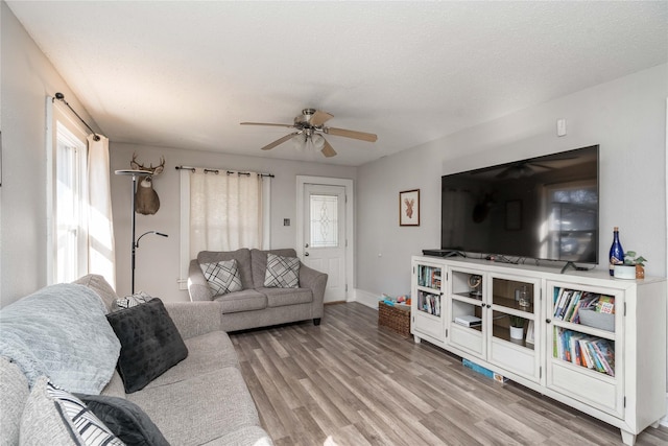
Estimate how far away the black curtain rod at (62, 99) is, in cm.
199.4
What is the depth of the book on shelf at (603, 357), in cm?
197.2
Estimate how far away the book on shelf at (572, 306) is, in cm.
214.0
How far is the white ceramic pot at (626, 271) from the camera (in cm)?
193.0
